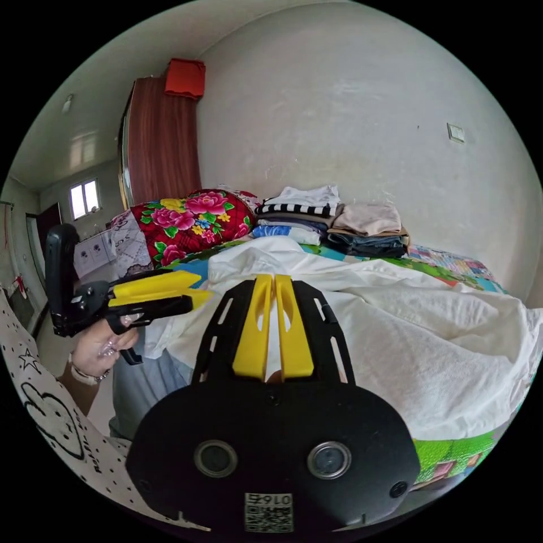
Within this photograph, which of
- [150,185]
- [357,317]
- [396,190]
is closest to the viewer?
[357,317]

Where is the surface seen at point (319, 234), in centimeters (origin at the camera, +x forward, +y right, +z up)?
(80.0, 23.4, 21.8)

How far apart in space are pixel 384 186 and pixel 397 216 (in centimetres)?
26.3

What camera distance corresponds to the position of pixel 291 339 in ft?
0.235

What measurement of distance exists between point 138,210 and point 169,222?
25.7 cm

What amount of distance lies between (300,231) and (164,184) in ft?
4.301

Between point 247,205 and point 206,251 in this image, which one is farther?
point 247,205

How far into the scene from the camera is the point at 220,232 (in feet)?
2.959

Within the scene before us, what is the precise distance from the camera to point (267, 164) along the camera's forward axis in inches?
43.71

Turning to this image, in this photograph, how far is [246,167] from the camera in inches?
47.44

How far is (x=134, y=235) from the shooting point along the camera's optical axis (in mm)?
595

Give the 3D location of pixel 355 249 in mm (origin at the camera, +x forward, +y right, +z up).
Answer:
(667, 368, 123)

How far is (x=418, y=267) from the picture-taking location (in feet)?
1.814

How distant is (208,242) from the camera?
831 millimetres

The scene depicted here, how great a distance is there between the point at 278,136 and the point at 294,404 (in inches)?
56.43

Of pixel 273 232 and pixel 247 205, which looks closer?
pixel 273 232

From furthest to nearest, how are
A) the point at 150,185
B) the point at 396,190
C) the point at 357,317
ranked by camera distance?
the point at 150,185 > the point at 396,190 > the point at 357,317

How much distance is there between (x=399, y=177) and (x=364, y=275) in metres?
0.844

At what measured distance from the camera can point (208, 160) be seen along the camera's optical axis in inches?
52.53

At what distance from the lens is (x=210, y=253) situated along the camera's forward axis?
30.06 inches

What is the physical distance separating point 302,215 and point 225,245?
465 mm

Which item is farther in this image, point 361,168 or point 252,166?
point 252,166

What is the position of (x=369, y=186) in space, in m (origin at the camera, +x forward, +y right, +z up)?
(0.840, 0.621, 0.586)
